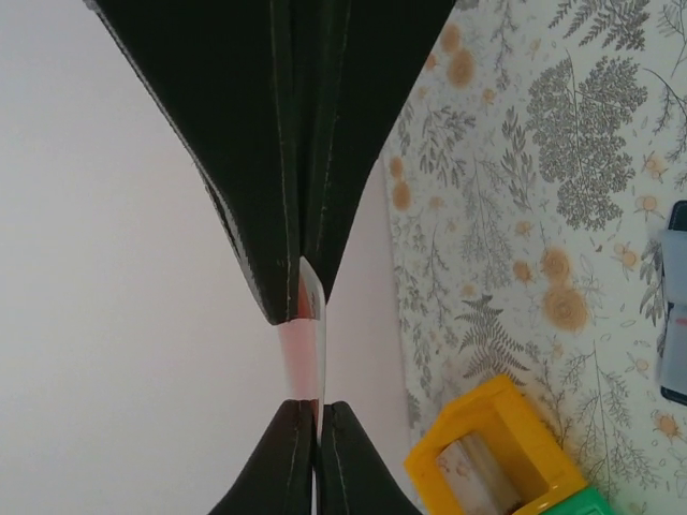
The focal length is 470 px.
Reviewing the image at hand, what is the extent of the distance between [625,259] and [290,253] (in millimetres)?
405

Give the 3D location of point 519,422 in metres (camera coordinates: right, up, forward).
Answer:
(0.171, -0.162, 0.469)

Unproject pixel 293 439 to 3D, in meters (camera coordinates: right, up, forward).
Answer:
(-0.008, -0.029, 0.072)

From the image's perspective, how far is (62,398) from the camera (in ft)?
1.528

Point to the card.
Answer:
(301, 348)

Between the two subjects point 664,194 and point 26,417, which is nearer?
point 664,194

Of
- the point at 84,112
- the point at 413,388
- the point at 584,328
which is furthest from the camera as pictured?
the point at 413,388

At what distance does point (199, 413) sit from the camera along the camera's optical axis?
535 mm

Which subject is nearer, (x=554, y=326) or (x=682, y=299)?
(x=682, y=299)

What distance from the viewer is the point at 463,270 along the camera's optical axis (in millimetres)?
564

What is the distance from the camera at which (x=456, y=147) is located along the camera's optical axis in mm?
546

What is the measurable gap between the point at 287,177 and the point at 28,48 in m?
0.536

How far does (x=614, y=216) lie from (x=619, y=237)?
0.018 meters

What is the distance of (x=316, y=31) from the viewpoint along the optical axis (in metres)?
0.057

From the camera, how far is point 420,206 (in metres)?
0.615

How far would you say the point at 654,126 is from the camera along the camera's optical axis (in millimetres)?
371

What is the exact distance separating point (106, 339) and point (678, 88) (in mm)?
559

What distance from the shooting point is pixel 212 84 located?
0.052 meters
